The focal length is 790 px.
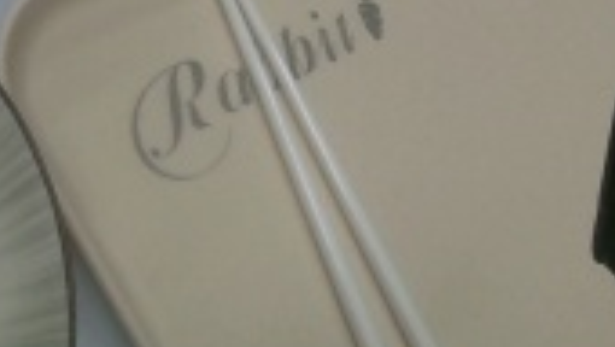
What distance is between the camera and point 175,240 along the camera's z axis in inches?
8.10

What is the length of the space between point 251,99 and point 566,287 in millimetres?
115

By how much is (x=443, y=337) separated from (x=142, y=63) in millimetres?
115

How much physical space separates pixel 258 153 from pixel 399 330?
0.063 meters

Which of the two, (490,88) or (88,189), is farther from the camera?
(490,88)

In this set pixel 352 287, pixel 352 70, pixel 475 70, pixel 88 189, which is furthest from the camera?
pixel 475 70

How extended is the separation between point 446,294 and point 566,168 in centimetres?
7.0

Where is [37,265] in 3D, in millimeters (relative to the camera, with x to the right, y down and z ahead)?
(-58, 20, 165)

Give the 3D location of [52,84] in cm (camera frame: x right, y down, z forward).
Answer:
(-6.8, -2.4, 20.2)

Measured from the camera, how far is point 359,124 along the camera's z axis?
244mm

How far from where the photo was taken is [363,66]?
25.2 centimetres

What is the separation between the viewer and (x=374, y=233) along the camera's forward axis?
0.232 meters

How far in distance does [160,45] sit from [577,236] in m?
0.148

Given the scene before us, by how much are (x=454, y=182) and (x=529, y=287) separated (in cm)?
3.8

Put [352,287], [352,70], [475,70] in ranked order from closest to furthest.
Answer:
[352,287] → [352,70] → [475,70]

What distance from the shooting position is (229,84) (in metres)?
0.227

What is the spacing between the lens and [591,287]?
265 millimetres

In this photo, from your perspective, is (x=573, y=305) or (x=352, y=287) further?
(x=573, y=305)

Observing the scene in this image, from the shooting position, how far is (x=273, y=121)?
0.227 m

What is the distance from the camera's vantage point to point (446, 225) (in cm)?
24.7

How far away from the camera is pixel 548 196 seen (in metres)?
0.269

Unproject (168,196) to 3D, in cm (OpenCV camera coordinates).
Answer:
(-3.7, 0.6, 20.8)
